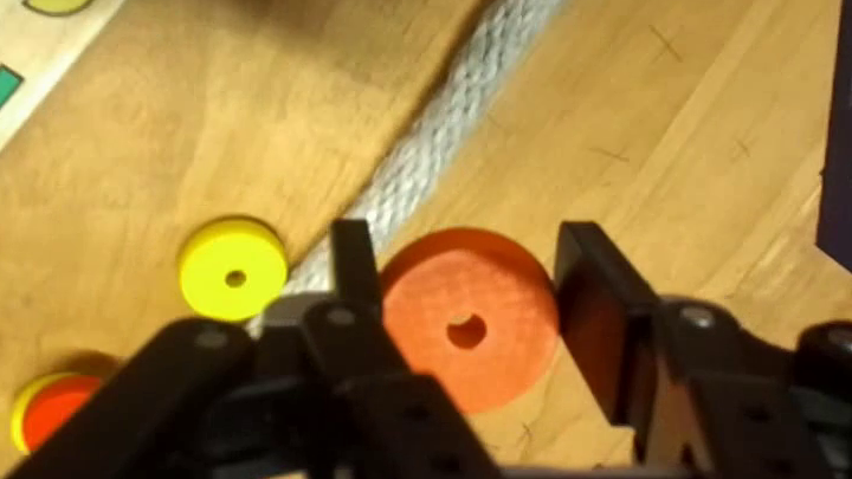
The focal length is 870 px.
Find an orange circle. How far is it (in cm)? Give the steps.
Pixel: (462, 283)
Endpoints: (407, 245), (539, 378)
Apparent span = √((539 − 407)² + (378 − 245)²) = 187 px
Physical span ≈ 3.6 cm
Distance = focal length × physical span / apparent span = 870 × 3.6 / 187 = 16.7 cm
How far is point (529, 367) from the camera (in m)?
0.169
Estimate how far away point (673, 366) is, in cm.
11.3
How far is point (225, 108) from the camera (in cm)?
27.6
